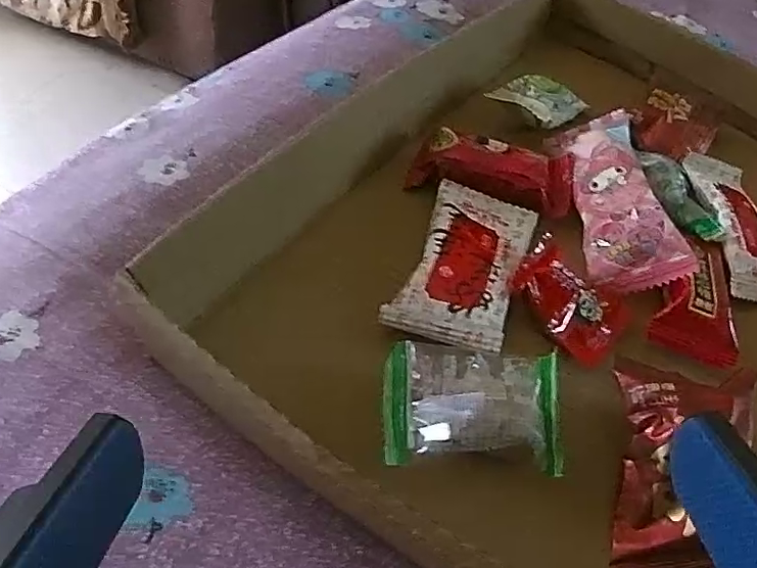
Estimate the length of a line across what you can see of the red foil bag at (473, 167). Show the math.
Actual span ≈ 6.3 cm
Edge pixels: (416, 155), (572, 188)
Span in the image = √((572 − 416)² + (188 − 155)²) = 159 px
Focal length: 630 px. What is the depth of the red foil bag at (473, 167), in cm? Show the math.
Distance = focal length × actual span ÷ span in the image = 630 × 6.3 ÷ 159 = 25.0 cm
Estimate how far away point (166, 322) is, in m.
0.147
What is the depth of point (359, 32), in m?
0.322
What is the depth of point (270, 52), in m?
0.308
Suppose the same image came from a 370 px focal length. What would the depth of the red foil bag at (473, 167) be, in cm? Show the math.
Distance = focal length × actual span ÷ span in the image = 370 × 6.3 ÷ 159 = 14.7 cm
